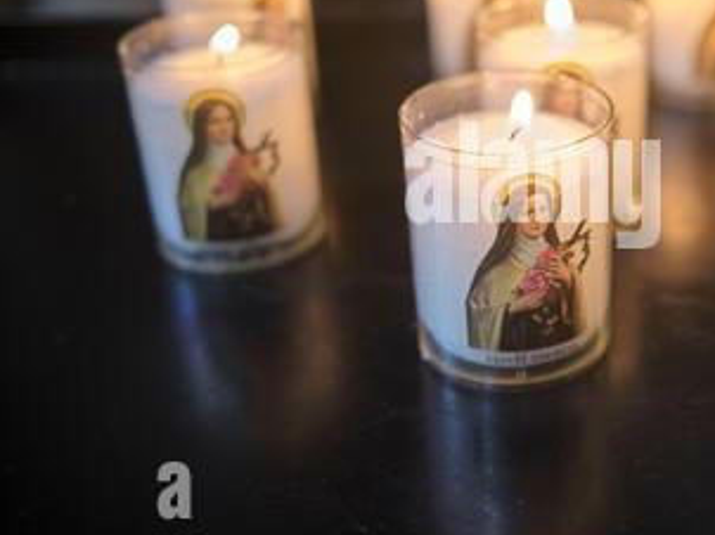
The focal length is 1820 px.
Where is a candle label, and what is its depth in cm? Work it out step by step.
Location: (536, 280)
Endpoints: (519, 365), (552, 178)
Span in the image = √((552 − 519)² + (365 − 178)²) = 190 px
Actual span ≈ 5.0 cm
Distance from the camera = focal length × actual span ÷ span in the image = 1820 × 5.0 ÷ 190 = 47.9 cm
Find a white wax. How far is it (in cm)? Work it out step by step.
Location: (474, 240)
Endpoints: (479, 363), (538, 112)
Span in the image = √((538 − 479)² + (363 − 112)²) = 258 px
Actual span ≈ 6.8 cm
Distance from the camera = focal length × actual span ÷ span in the image = 1820 × 6.8 ÷ 258 = 48.0 cm
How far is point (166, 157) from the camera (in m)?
0.53
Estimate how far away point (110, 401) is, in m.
0.49
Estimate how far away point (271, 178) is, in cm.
54.1
